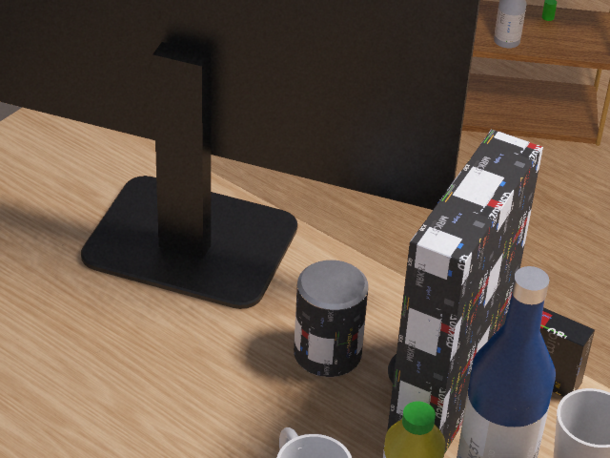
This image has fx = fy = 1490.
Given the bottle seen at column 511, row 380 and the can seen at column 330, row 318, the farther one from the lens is the can.
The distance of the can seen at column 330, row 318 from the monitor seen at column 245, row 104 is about 0.24 m.
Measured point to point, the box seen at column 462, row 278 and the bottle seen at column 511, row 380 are 0.10 m apart.
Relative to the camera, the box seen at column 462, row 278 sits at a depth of 1.32 m.
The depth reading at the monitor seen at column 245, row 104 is 1.58 m.
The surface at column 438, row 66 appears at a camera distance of 1.47 m.
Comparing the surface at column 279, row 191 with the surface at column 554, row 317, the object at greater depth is the surface at column 279, row 191.
